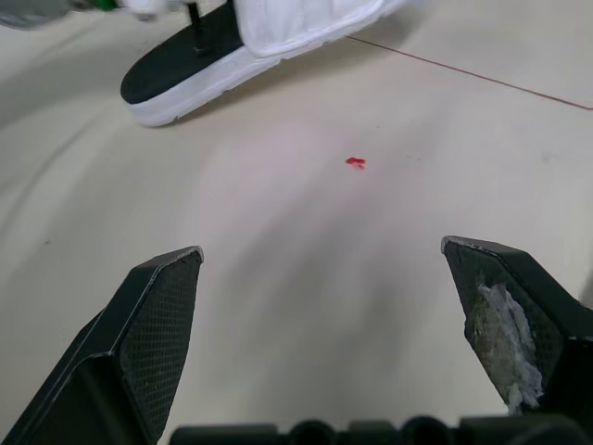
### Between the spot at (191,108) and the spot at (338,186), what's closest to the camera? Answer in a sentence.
The spot at (338,186) is in front.

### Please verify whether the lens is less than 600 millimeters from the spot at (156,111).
Yes

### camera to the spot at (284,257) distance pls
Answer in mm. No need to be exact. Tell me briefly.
Somewhere near 213 millimeters.

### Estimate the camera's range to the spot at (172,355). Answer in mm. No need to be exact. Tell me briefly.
Approximately 80 millimeters.

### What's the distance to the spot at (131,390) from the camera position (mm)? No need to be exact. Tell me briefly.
Maybe 62 millimeters.

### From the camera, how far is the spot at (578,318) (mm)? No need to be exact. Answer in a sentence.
It's roughly 61 millimeters from the lens.

